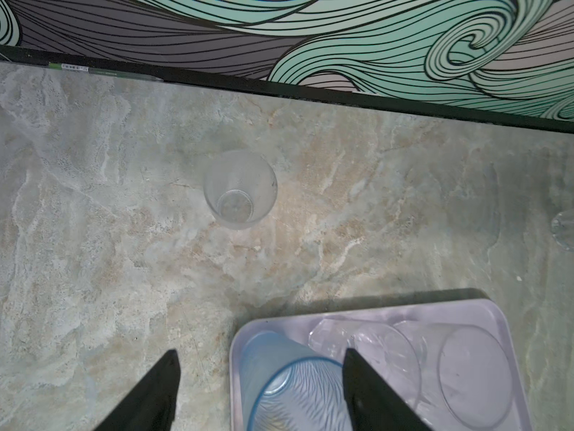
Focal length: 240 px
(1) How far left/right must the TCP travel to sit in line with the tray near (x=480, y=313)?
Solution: 12.3 in to the right, more or less.
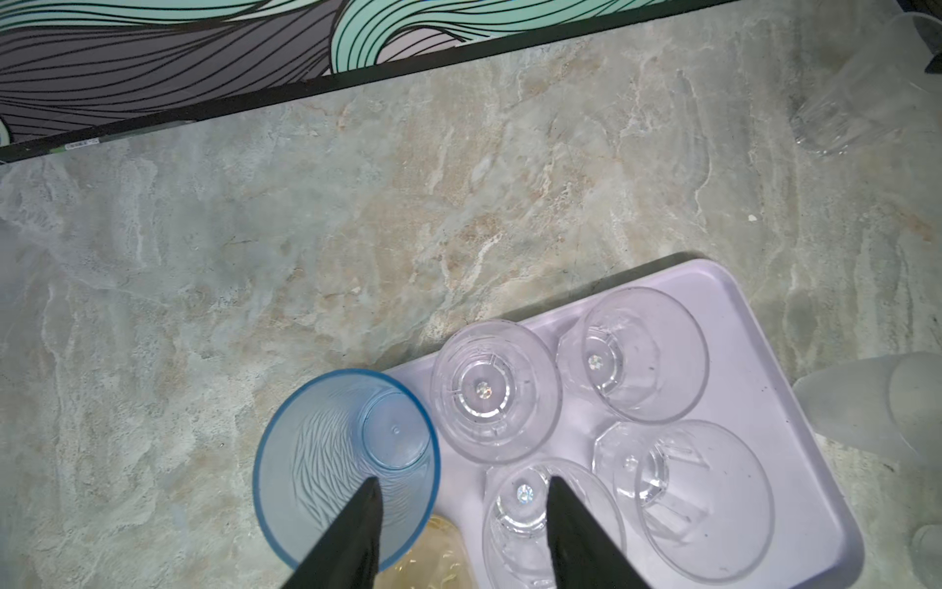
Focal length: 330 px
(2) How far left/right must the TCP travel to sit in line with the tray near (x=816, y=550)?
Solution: 11.6 in to the right, more or less.
